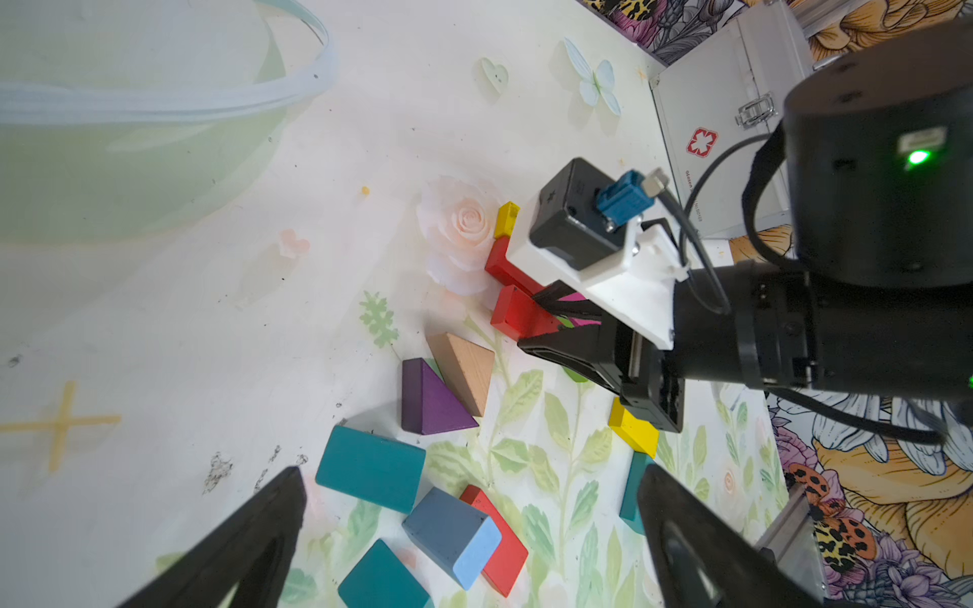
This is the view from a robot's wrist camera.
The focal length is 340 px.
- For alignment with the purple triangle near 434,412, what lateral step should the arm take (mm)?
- 25 millimetres to the left
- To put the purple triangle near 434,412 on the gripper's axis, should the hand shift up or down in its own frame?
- down
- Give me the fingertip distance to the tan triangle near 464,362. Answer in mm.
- 127 millimetres
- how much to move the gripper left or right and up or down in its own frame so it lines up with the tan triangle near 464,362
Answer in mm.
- 8 millimetres to the left, 48 millimetres down
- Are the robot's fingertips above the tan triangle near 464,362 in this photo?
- no
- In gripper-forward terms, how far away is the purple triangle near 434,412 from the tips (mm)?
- 88 millimetres
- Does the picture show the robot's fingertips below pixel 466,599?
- no
